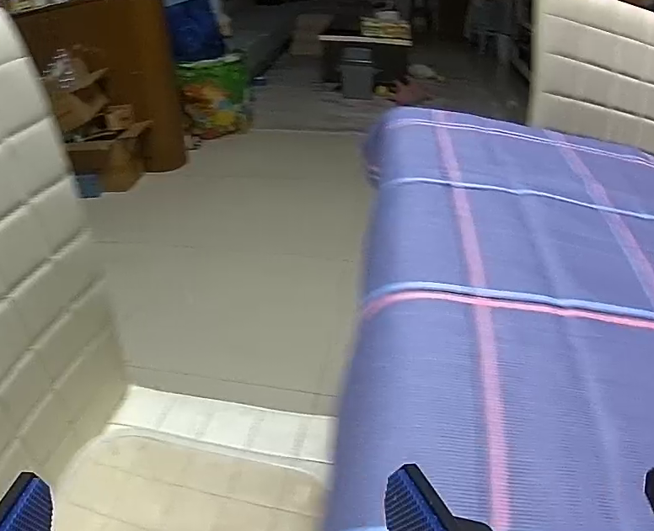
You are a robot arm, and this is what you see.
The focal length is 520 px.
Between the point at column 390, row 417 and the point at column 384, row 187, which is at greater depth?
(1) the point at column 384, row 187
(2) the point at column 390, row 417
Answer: 1
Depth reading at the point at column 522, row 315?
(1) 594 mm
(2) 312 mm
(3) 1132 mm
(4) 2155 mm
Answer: 2
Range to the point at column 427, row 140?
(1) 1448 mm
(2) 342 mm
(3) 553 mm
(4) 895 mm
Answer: 3
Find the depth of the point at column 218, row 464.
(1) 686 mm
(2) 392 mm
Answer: 2
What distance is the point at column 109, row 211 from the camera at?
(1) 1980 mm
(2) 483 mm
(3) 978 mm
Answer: 1
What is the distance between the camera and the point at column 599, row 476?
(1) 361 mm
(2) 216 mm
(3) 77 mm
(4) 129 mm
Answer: 2
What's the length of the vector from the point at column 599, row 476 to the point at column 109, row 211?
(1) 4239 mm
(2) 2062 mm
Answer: 2
